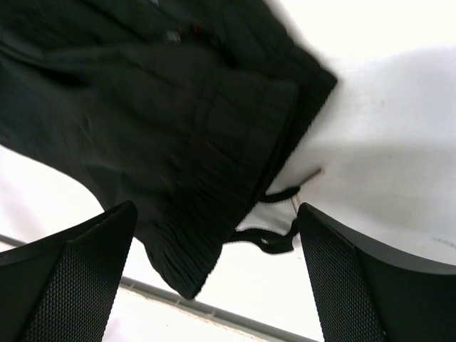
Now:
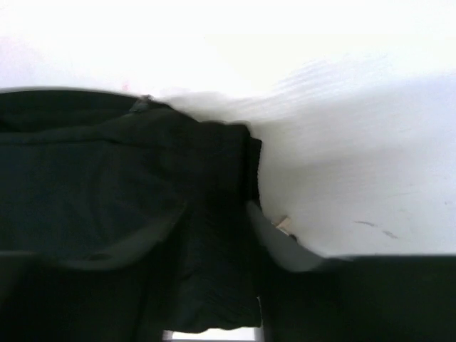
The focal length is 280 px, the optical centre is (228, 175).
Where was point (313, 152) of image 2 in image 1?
[395, 136]
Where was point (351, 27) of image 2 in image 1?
out of view
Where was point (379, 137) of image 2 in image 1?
out of view
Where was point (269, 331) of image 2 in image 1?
on the gripper
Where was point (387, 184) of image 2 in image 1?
out of view
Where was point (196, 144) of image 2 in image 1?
[233, 105]
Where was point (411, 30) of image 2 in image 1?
out of view
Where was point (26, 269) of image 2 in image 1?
on the gripper
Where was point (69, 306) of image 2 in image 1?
on the gripper
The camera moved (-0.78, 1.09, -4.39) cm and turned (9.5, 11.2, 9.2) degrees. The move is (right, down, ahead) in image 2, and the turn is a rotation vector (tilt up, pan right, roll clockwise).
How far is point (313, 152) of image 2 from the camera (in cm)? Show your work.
In image 1: (395, 136)
Lens distortion: small
Corrected for the turn = (395, 136) rotated by (-9.5, -11.2, -9.2) degrees = (322, 165)
Disparity in y = 165 - 152 = 13 px
Pixels from centre = 165 - 175 = -10 px
Depth = (focal length × move down - pixels from centre × move ahead) / disparity = (280 × 1.09 - (-10) × (-4.39)) / 13 = (305.2 - 43.9) / 13 = 261.3 / 13 = 20.1 cm
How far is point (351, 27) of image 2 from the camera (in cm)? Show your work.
In image 1: out of view, so can't triangulate
Depth ≈ 17.3 cm
